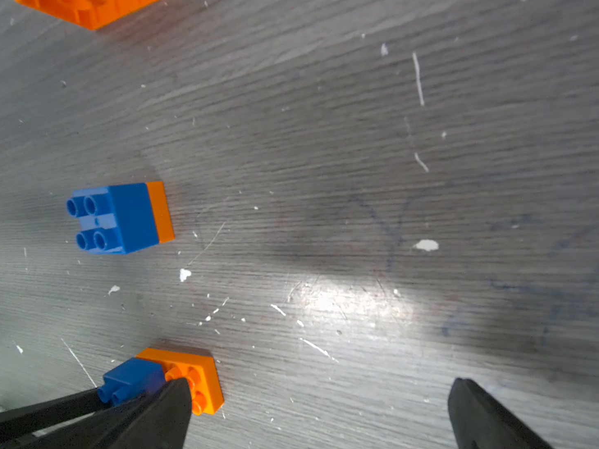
If the gripper visits the orange oblong brick at 182,365 and then comes home, is the outward part of the trip rightward as seen from the wrist camera? Answer: No.
Of the two sideways gaps around the orange oblong brick at 182,365, is the gap to the left border the smaller one? Answer: Yes.
Which way should the gripper move sideways to back away from the blue brick at 136,379, left or right, from the camera's view? Answer: Right.
